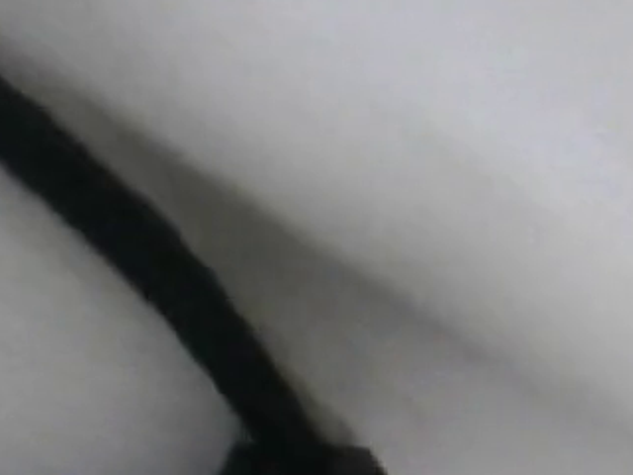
What is the depth value of point 105,173? (in m) Tell me briefly.
About 0.094 m.
Estimate how far from the lens point 137,303 is. (in m) Answer in a sentence.
Point 137,303 sits about 0.103 m away.
what depth is point 305,58 at
(in m) Answer in a sentence.
It's roughly 0.092 m from the lens.
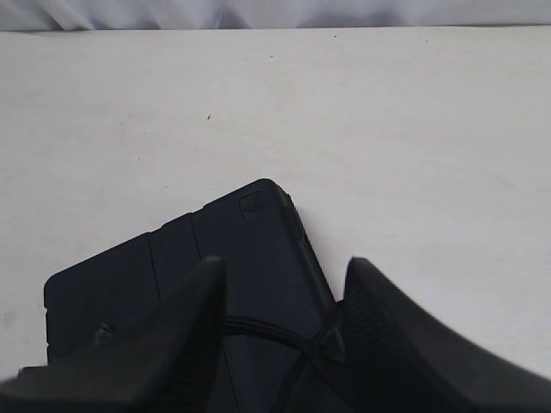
What is the depth value of point 95,244? (in m) Tell me briefly.
About 0.428 m.
Estimate how far from the lens point 529,211 is. (in m) Answer in a sentence.
Point 529,211 sits about 0.322 m away.
what depth is point 517,129 at
(in m) Answer in a sentence.
It's roughly 0.354 m from the lens.
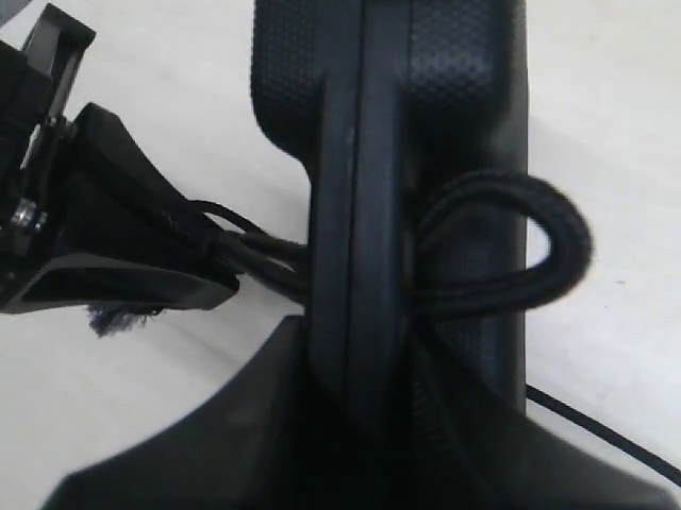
What is the depth value of point 468,215? (in m) Tell me briefly.
About 0.114 m.
Estimate how far from the lens point 348,196 is. (in m) Answer in a sentence.
Point 348,196 sits about 0.098 m away.
what depth is point 368,108 at
(in m) Answer in a sentence.
It's roughly 0.098 m from the lens.
